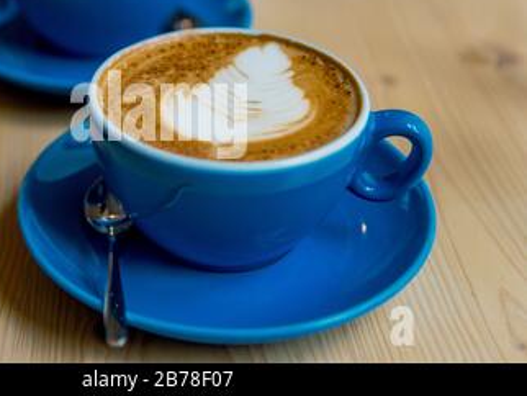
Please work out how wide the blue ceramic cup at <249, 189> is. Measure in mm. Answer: A gripper closing on the blue ceramic cup at <249, 189> needs an opening of about 115 millimeters.
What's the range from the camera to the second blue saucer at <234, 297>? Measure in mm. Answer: The camera sees the second blue saucer at <234, 297> at a depth of 502 millimeters.
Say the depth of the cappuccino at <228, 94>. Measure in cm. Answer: The distance between the lens and the cappuccino at <228, 94> is 52.2 centimeters.
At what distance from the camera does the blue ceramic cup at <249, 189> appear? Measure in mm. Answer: Measured from the camera, the blue ceramic cup at <249, 189> is 476 millimeters away.
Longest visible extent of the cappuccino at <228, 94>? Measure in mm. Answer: The span of the cappuccino at <228, 94> along its longest direction is 102 millimeters.
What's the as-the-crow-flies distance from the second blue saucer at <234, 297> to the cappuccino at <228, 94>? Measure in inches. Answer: From the second blue saucer at <234, 297> to the cappuccino at <228, 94> it is 3.1 inches.
